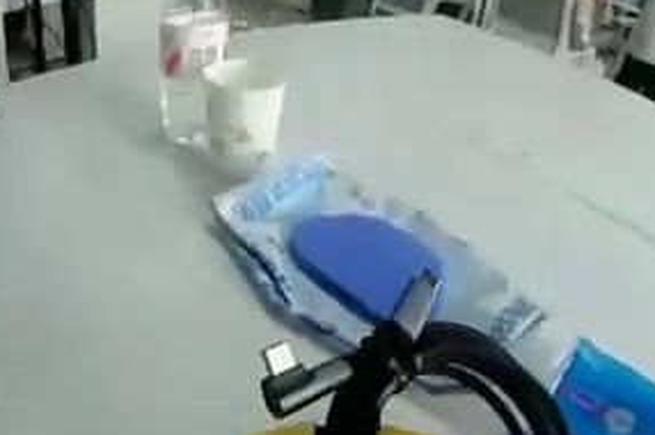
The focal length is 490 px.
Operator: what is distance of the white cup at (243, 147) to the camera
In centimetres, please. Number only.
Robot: 36.1
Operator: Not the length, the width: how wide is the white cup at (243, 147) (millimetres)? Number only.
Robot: 56
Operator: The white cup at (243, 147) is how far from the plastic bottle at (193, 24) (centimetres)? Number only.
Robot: 11.3
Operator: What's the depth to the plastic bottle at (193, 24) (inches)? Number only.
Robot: 14.0
